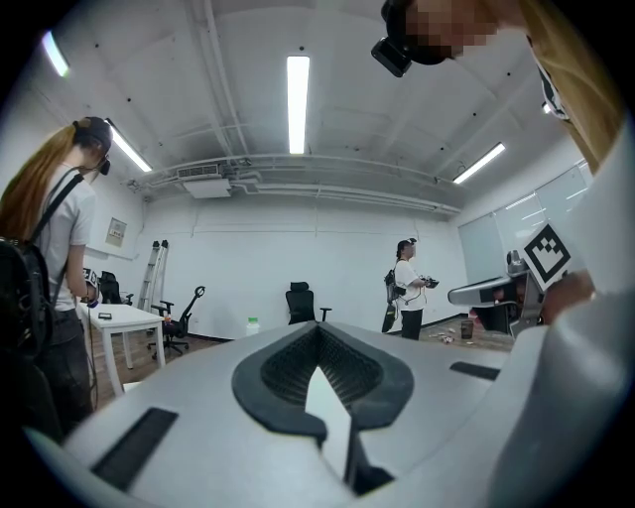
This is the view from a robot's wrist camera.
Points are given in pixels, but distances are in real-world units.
Question: Compute the norm of the vector from point (420, 335) to point (417, 260).
Answer: The distance is about 1.68 m.

Question: what is distance between point (416, 266) and point (336, 162)
Answer: About 2.90 m.

Question: depth of point (453, 215)
Answer: Roughly 3.61 m.

Question: is point (416, 266) nearer to camera compared to point (420, 335)
True or false?
Answer: False

Question: Work out how far point (345, 278) is from the camera's viewpoint.
Answer: Point (345, 278) sits about 2.84 m away.

Question: Work out which of point (336, 162) and point (417, 260) is closer to the camera.
Answer: Point (336, 162) is closest.

